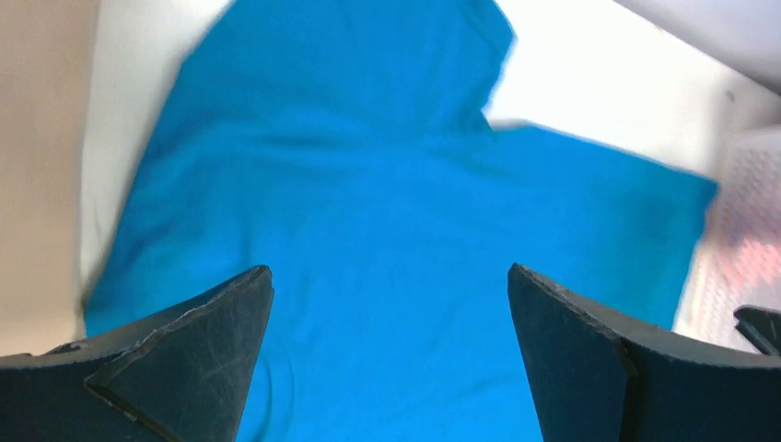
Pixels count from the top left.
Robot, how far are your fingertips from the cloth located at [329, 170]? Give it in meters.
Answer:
0.131 m
